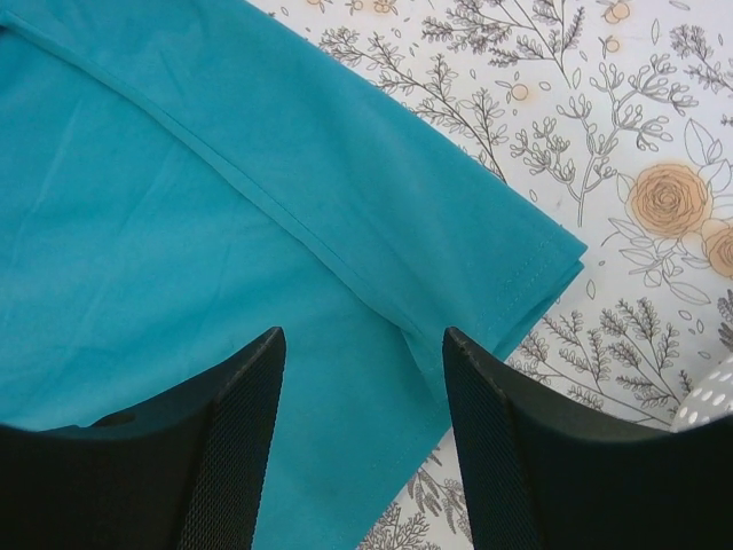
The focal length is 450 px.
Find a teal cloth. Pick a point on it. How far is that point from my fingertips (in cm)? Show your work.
Where the fingertips would meet: pixel (362, 338), depth ≈ 14.9 cm
Teal cloth: pixel (212, 186), depth ≈ 25.9 cm
Forward = object depth − fingertip depth = 25.9 − 14.9 = 11.0 cm
Right of the fingertips ≈ -8.8 cm
Down from the fingertips ≈ -7.3 cm
Total distance = √(forward² + right² + down²) = √(11.0² + (-8.8)² + (-7.3)²) = 15.9 cm
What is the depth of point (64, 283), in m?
0.267
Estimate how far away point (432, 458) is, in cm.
23.6
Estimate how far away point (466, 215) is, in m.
0.238
